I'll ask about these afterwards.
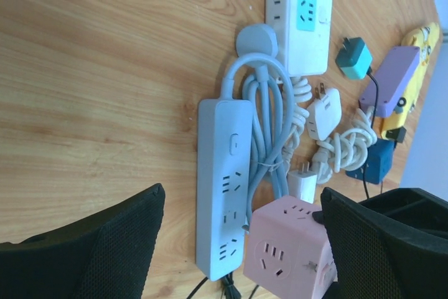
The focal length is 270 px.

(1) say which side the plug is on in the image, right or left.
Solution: Right.
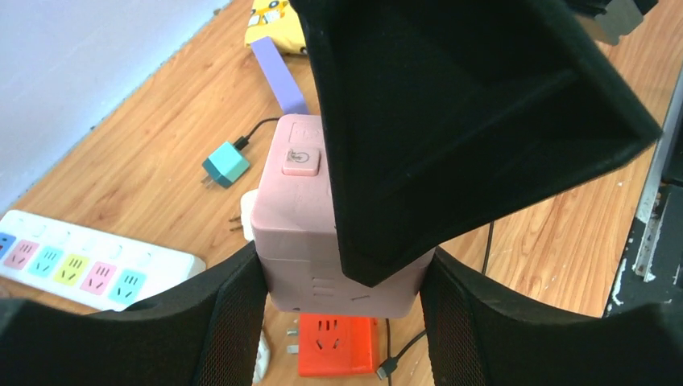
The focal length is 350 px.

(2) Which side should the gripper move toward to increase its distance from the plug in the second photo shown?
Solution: Right.
